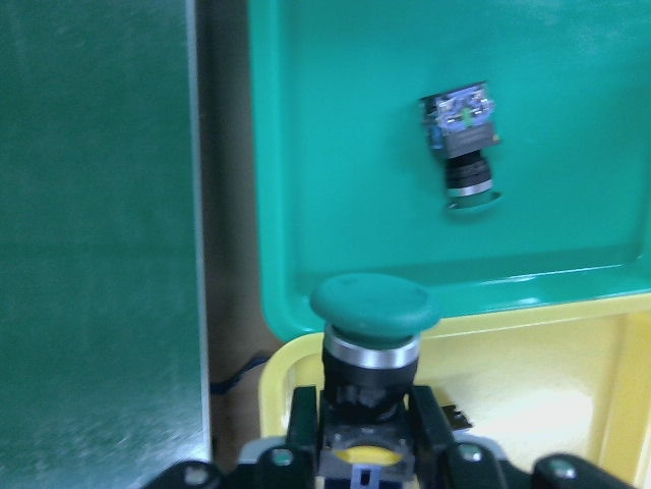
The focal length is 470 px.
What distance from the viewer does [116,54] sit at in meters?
0.198

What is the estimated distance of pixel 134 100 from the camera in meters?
0.204

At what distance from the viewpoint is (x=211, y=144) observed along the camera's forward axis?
0.283 meters

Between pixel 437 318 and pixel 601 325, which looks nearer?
pixel 437 318

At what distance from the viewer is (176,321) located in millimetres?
234

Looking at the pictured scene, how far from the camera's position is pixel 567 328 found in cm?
37.0

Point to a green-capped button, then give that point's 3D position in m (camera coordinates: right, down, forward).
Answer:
(373, 305), at (0.012, 0.018, 0.134)

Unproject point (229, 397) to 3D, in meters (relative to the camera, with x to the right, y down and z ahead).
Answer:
(-0.072, 0.109, 0.329)

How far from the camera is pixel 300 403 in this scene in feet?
0.461

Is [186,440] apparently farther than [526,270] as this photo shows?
No

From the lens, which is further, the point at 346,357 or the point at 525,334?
the point at 525,334

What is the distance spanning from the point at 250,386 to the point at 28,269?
0.168 meters

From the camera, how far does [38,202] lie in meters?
0.207

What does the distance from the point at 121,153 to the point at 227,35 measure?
10.5 centimetres

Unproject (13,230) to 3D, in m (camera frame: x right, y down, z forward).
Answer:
(-0.141, -0.005, 0.208)

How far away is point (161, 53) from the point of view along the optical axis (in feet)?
0.662

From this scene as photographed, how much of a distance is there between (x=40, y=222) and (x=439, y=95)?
0.733 feet

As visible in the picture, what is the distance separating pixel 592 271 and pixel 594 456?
0.179m
